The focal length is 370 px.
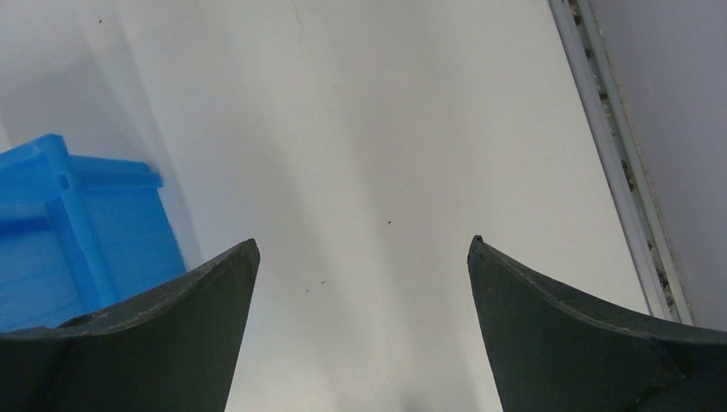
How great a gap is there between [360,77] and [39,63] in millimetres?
341

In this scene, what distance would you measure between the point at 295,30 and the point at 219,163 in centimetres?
15.2

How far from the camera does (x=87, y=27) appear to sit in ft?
1.24

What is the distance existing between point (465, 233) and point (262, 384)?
26.2 centimetres

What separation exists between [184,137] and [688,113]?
17.74 inches

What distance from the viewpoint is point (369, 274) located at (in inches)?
14.50

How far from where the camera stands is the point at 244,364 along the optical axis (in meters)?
0.39

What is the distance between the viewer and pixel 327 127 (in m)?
0.36

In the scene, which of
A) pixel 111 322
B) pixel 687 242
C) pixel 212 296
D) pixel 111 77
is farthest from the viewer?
pixel 111 77

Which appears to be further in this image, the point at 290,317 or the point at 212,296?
the point at 290,317

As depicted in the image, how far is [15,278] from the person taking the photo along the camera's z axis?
341 millimetres

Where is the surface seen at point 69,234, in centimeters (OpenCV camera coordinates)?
(-31.7, 3.0, 39.0)

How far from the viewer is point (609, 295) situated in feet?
1.14

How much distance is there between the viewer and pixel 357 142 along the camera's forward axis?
360mm

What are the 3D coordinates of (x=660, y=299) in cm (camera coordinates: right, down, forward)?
(28.1, 8.9, 34.9)

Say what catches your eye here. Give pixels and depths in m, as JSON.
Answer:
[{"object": "metal rail", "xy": [613, 164], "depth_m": 0.344}, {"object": "bin", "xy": [78, 233], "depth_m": 0.269}]

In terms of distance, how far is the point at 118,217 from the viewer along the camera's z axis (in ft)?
1.00

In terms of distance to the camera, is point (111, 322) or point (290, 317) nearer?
point (111, 322)
